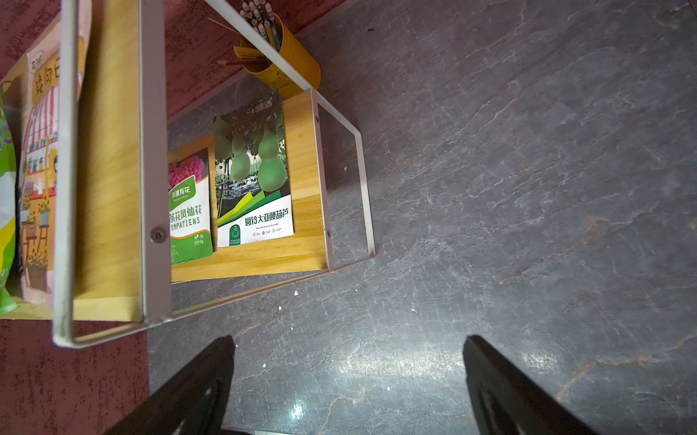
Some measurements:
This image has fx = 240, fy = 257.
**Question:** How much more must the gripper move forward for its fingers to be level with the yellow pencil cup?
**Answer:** ~40.7 cm

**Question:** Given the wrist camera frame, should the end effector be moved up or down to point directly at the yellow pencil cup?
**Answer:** Up

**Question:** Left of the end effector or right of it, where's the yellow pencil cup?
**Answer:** Left

